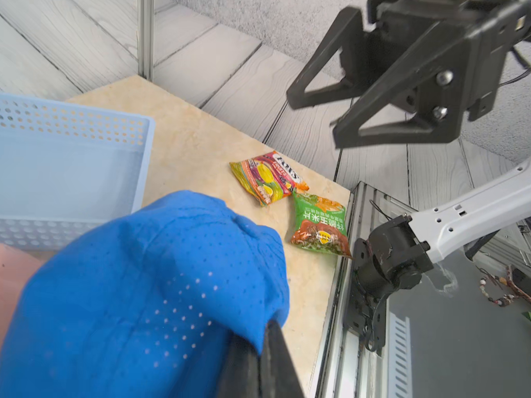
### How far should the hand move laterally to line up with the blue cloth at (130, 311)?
Close to 36 millimeters left.

